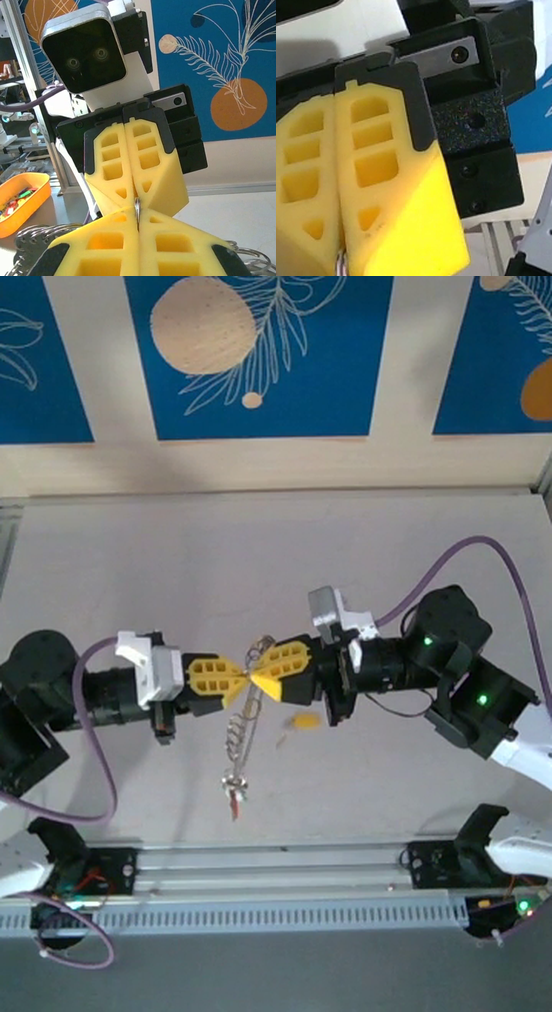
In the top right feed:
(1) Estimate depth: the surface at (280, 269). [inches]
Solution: Approx. 4.2 in
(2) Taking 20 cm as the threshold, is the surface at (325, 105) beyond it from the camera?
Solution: No
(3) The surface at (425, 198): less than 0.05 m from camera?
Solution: No
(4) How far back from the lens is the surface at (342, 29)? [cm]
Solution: Approx. 16.2 cm
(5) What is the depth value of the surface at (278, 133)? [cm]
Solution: Approx. 12.5 cm
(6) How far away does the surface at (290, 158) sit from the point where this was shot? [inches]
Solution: Approx. 4.8 in
